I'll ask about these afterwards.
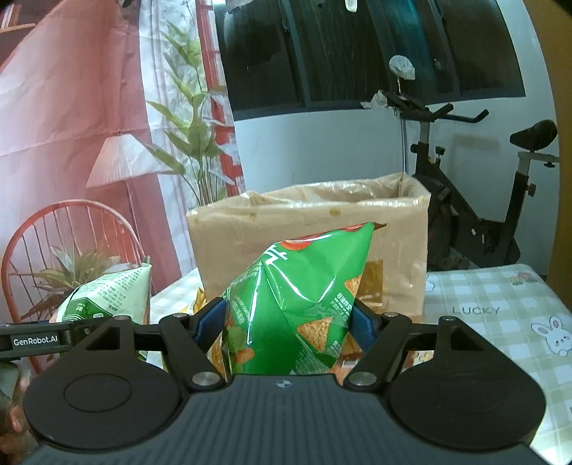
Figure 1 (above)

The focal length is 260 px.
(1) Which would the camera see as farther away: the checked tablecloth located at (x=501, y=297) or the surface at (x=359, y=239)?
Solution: the checked tablecloth located at (x=501, y=297)
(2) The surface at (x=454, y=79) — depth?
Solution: around 45.3 inches
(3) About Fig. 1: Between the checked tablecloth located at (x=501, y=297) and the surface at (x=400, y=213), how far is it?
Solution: around 13.2 inches
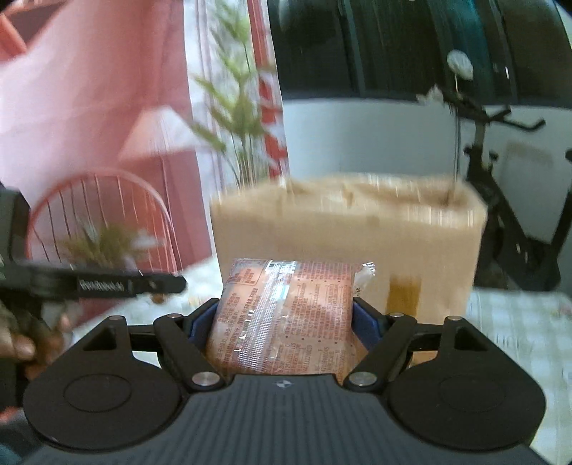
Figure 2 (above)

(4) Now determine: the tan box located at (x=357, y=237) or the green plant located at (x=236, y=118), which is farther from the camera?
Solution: the green plant
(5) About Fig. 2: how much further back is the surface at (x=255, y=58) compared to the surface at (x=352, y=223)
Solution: around 22.1 inches
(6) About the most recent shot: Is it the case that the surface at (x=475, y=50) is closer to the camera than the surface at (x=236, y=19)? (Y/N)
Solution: N
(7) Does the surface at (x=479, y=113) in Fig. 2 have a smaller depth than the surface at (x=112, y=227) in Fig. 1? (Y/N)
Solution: N
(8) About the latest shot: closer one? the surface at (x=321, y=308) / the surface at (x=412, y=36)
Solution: the surface at (x=321, y=308)
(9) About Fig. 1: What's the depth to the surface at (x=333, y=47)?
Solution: around 57.6 inches
